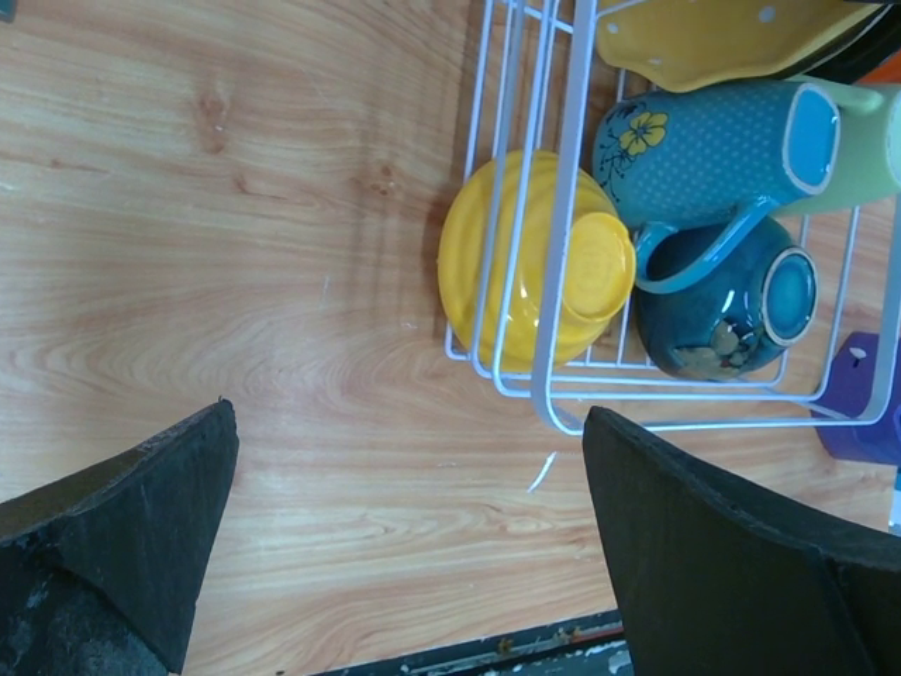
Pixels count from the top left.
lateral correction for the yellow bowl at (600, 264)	right
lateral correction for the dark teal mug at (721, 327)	right
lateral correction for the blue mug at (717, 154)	right
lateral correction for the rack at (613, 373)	right
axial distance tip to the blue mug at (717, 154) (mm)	185
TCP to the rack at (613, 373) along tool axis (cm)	17.3
